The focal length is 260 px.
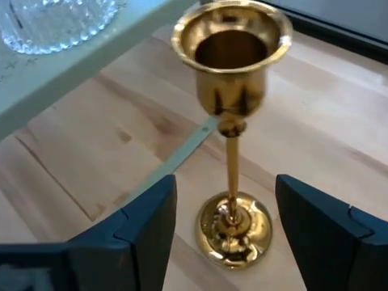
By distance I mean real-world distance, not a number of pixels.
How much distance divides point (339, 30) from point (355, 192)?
0.228 metres

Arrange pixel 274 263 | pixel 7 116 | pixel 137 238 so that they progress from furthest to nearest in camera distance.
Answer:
pixel 274 263, pixel 7 116, pixel 137 238

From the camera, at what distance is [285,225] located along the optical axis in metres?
0.096

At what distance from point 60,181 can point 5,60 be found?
162 millimetres

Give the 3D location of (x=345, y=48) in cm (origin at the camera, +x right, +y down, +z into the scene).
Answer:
(20.3, -13.1, 34.0)

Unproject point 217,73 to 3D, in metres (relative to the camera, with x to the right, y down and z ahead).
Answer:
(0.006, -0.020, 0.073)

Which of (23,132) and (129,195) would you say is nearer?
(129,195)

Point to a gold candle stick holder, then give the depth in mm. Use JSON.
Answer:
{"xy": [231, 96], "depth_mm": 79}

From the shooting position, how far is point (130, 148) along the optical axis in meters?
0.296

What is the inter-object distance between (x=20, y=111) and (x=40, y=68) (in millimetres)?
26

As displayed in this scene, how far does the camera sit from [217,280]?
0.214 meters

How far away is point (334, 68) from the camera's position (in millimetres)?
324

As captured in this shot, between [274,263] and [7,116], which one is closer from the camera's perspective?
[7,116]

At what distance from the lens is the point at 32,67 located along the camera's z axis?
14.5 cm

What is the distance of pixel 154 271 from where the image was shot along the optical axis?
0.246ft

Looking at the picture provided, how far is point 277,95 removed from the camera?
31.1cm

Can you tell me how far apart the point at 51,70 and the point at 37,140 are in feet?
0.699

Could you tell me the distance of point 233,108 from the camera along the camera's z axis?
8.4 cm
